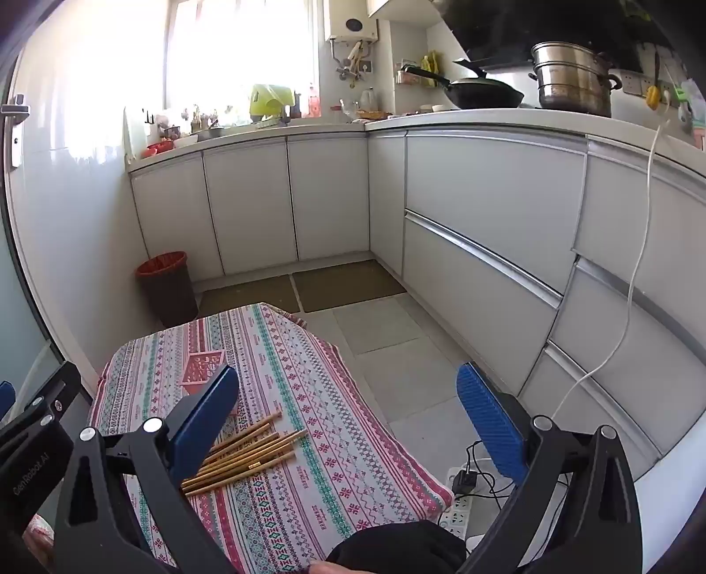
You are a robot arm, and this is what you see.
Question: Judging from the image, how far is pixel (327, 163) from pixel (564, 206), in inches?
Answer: 42.2 in

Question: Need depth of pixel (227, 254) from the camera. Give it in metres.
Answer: 1.273 m

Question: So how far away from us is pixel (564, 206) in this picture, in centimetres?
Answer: 38.5 cm

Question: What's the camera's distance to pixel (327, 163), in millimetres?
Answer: 1206 mm

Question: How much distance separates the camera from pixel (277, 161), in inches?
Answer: 44.5 in

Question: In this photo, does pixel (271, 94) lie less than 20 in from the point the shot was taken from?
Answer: nope

